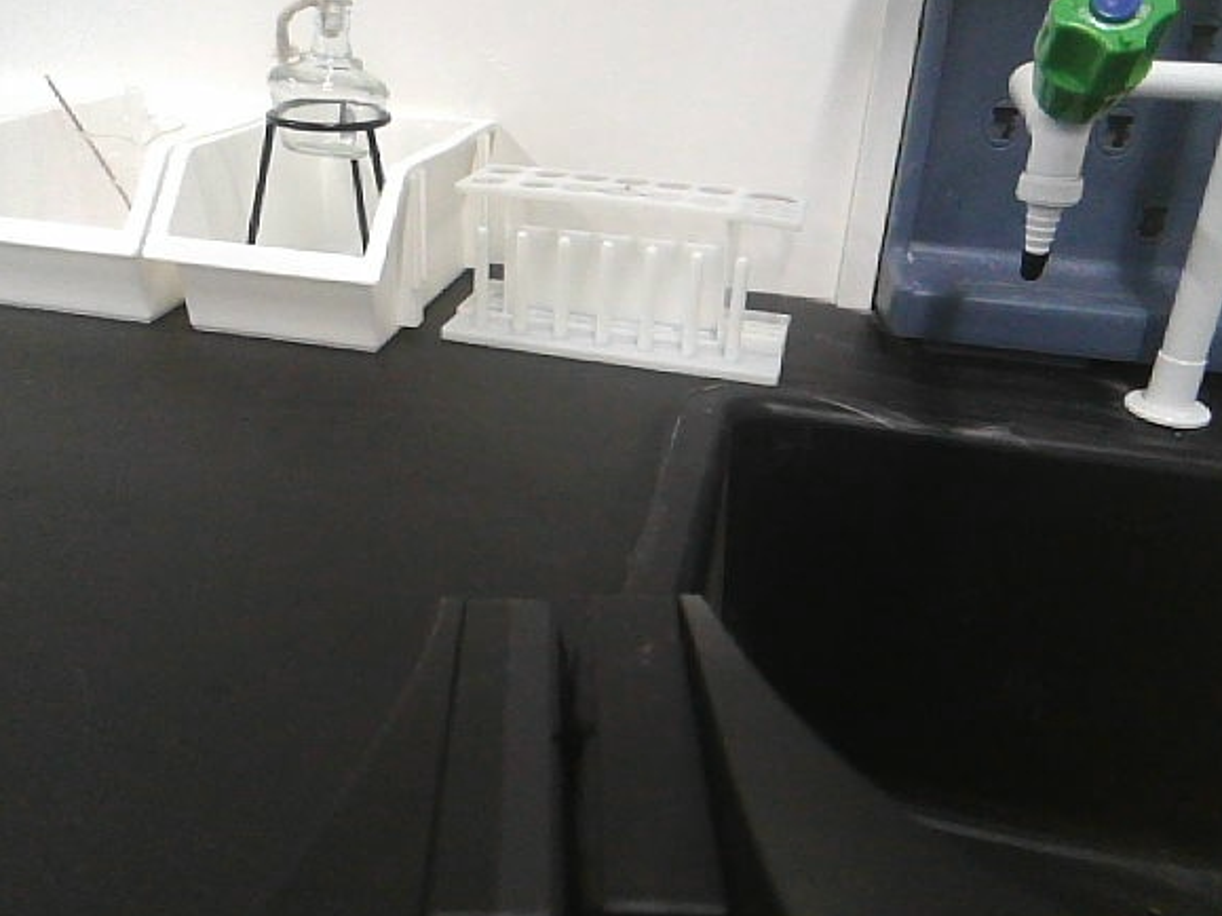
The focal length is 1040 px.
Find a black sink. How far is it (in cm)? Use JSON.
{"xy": [993, 583], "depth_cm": 65.9}
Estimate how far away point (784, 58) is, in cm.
73.3
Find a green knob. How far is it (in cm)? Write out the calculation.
Location: (1098, 22)
Endpoints: (1044, 17), (1147, 71)
Size in the image = sqrt((1147 - 1044)^2 + (71 - 17)^2) = 116 px
Actual size ≈ 4.9 cm
Depth = focal length * actual size / size in the image = 1040 * 4.9 / 116 = 43.9 cm
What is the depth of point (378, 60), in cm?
79.8
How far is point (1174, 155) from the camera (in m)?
0.656
